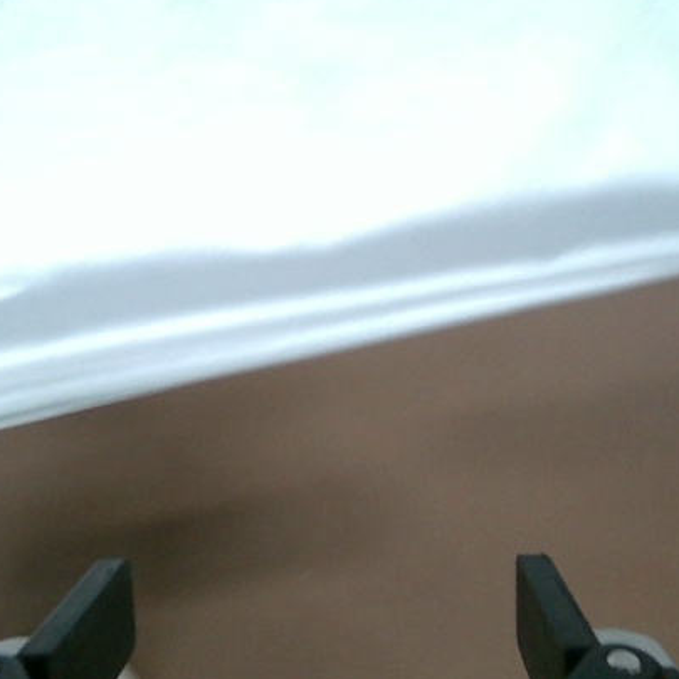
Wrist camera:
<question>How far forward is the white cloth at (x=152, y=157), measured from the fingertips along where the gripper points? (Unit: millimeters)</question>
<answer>Estimated 149 millimeters.</answer>
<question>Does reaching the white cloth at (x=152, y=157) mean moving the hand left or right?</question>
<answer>Pretty sure it's left.</answer>
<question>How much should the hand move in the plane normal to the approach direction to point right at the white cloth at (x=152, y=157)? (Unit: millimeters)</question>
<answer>It's 88 millimeters to the left and 122 millimeters up.</answer>
